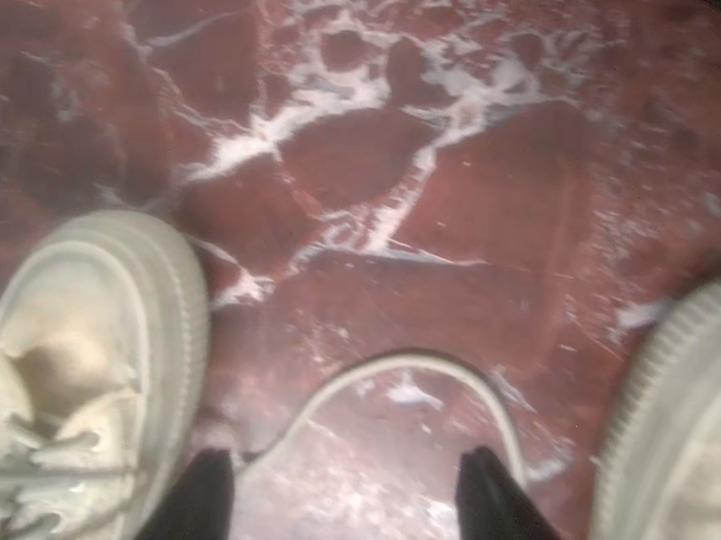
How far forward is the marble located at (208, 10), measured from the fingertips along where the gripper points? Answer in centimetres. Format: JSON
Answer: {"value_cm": 20.0}
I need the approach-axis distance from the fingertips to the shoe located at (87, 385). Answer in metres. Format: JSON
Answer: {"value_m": 0.094}
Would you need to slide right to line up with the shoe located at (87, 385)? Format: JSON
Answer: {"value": false}
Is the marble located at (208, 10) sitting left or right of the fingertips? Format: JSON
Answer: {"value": "left"}
